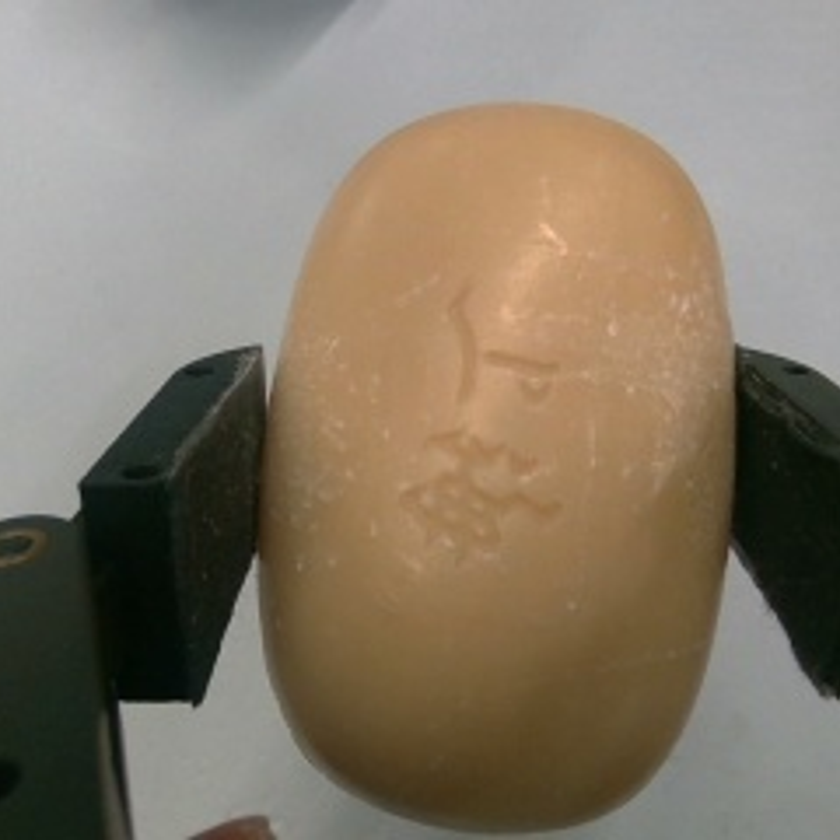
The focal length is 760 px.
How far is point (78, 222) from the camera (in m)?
0.214
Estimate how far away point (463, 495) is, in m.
0.078
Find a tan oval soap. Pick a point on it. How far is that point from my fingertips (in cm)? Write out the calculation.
Where the fingertips would meet: pixel (474, 387), depth ~ 10.8 cm
Tan oval soap: pixel (498, 439), depth ~ 7.8 cm
Forward = object depth - fingertip depth = 7.8 - 10.8 = -3.0 cm
Right of the fingertips ~ 0.1 cm
Down from the fingertips ~ 0.7 cm
Total distance = sqrt(forward**2 + right**2 + down**2) = sqrt((-3.0)**2 + 0.1**2 + 0.7**2) = 3.1 cm
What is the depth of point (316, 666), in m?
0.084
